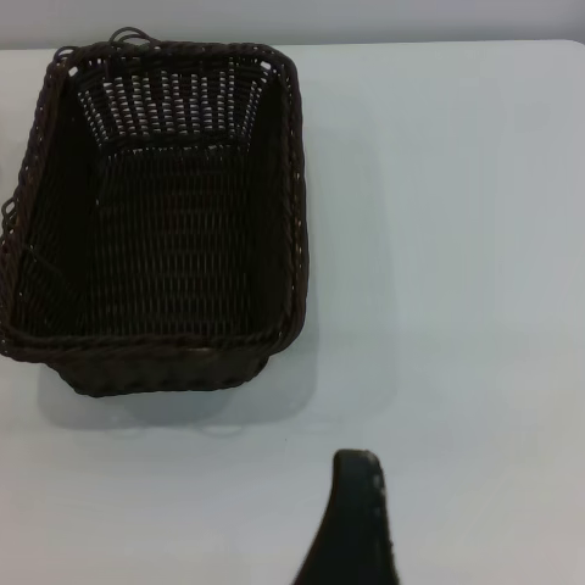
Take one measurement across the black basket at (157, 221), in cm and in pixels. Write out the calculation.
Real span ≈ 20.3 cm
Opposite edges: (9, 198), (307, 237)
Apparent span = sqrt((307 - 9)^2 + (237 - 198)^2) = 301 px
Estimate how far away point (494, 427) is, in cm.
51.0
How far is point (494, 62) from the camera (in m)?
0.727
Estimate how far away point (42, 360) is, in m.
0.442
